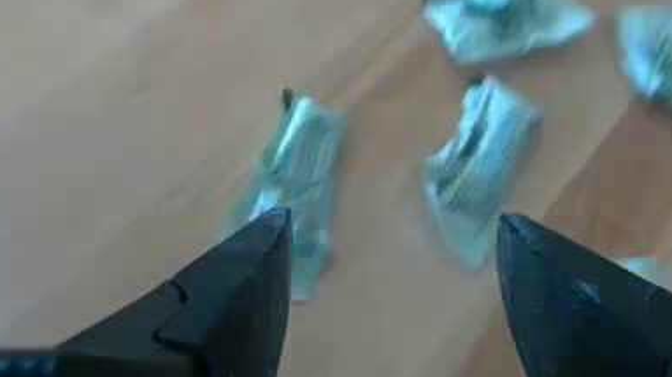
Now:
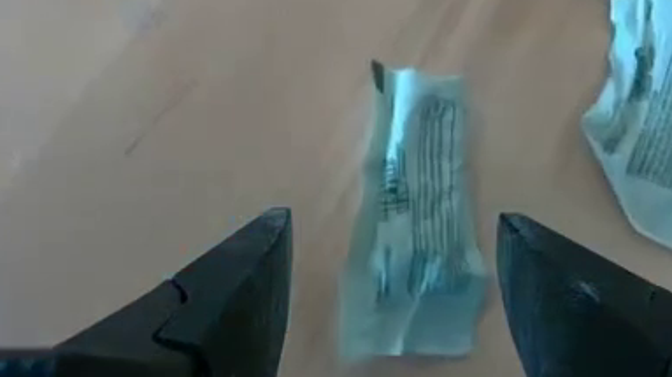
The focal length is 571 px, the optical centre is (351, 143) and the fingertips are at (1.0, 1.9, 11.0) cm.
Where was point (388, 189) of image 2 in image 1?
[271, 172]
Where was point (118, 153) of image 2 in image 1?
[83, 126]
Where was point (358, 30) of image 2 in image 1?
[282, 67]
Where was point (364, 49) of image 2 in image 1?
[282, 80]
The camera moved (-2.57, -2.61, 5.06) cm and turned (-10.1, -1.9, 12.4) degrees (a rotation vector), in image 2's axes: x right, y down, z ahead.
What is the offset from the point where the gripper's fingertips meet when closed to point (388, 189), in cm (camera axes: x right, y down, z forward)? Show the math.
In image 1: (271, 172)
Lens distortion: small
Without the rotation = (271, 172) rotated by (10.1, 1.9, -12.4) degrees = (287, 86)
Shift in y = 86 - 189 = -103 px
Pixels from centre = 86 - 143 = -57 px
Depth = (focal length * move down - pixels from centre * move ahead) / shift = (571 * (-2.61) - (-57) * 5.06) / (-103) = (-1490.31 - (-288.42)) / (-103) = -1201.89 / (-103) = 11.7 cm
Right of the camera = (x - centre x) * depth / focal length = (388 - 351) * 11.7 / 571 = 0.8 cm
Down from the camera = (y - centre y) * depth / focal length = (189 - 143) * 11.7 / 571 = 0.9 cm
From the fingertips = (right, down, depth) - fingertips = (0.8, 0.9, 11.7) - (1.0, 1.9, 11.0) = (-0.2, -1.0, 0.7) cm
Is that point where the fingertips would close? maybe
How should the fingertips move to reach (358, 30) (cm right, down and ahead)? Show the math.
In image 1: (282, 67)
Lens distortion: small
Without the rotation = (282, 67) rotated by (10.1, 1.9, -12.4) degrees = (273, -22)
Shift in x = 273 - 358 = -85 px
Pixels from centre = 273 - 351 = -78 px
Depth = (focal length * move right - pixels from centre * move ahead) / shift = (571 * (-2.57) - (-78) * 5.06) / (-85) = (-1467.47 - (-394.68)) / (-85) = -1072.79 / (-85) = 12.6 cm
Right of the camera = (x - centre x) * depth / focal length = (358 - 351) * 12.6 / 571 = 0.2 cm
Down from the camera = (y - centre y) * depth / focal length = (30 - 143) * 12.6 / 571 = -2.5 cm
From the fingertips = (right, down, depth) - fingertips = (0.2, -2.5, 12.6) - (1.0, 1.9, 11.0) = (-0.8, -4.4, 1.6) cm
Is that point where the fingertips would close? no
